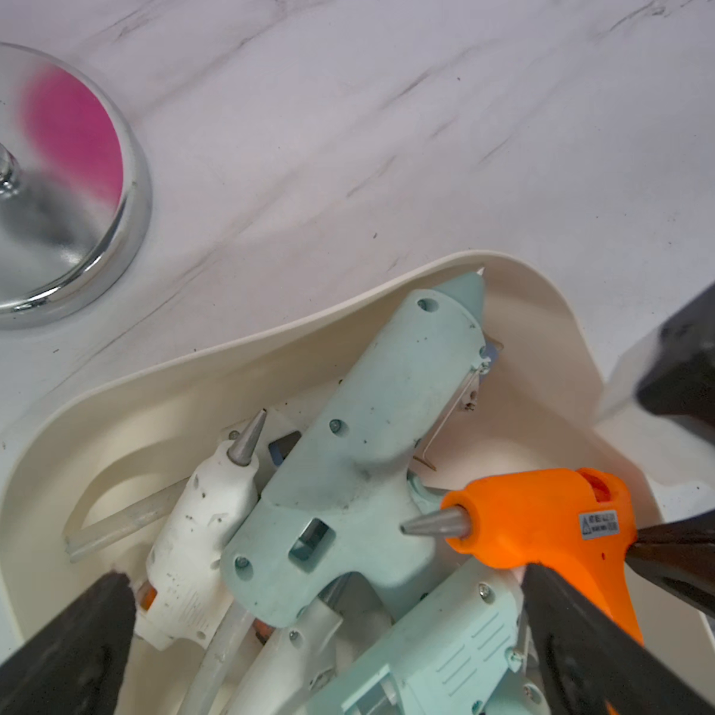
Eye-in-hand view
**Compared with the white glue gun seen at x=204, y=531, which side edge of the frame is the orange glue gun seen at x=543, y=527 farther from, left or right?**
left

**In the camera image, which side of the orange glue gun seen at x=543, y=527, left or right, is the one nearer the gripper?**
left

